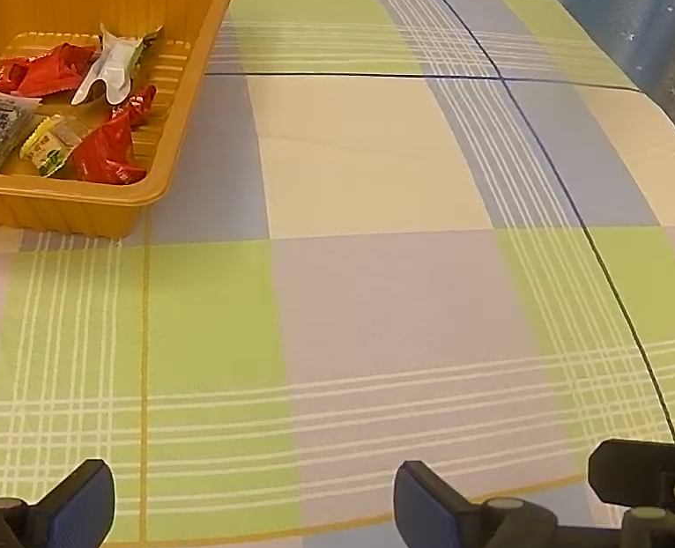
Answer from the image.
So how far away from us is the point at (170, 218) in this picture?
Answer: 384 millimeters
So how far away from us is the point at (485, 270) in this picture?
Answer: 398 millimeters
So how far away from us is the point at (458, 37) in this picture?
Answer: 579 millimeters
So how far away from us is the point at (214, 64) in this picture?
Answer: 494 millimeters
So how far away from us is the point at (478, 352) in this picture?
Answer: 357 millimeters
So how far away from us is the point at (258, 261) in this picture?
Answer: 373 millimeters
